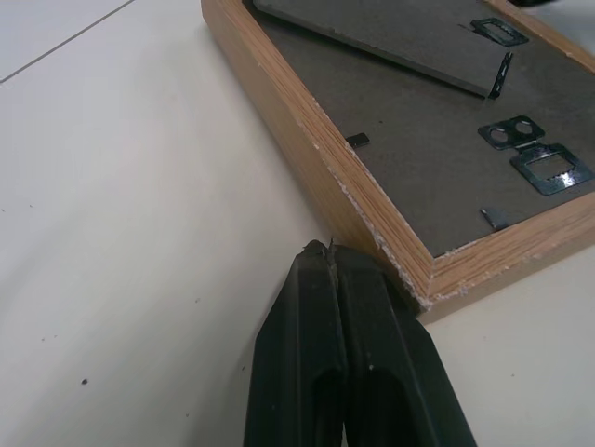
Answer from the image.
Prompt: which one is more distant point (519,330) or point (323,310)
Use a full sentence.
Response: Of the pair point (519,330) and point (323,310), the one farther out is point (519,330).

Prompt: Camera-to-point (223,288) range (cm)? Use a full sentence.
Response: Point (223,288) lies at roughly 9.7 cm from the camera.

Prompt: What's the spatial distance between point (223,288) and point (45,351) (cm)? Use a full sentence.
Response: Going straight from point (223,288) to point (45,351) covers 4.4 cm.

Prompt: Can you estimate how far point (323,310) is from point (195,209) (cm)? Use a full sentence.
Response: The direct distance between point (195,209) and point (323,310) works out to 5.9 cm.

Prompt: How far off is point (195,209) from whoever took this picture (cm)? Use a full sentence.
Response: The camera is separated from point (195,209) by 11.0 cm.

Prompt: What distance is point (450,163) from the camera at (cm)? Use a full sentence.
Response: In this image, the depth of point (450,163) is roughly 10.0 cm.

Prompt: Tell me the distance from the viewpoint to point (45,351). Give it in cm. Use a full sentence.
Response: Point (45,351) sits 8.7 cm from the camera.

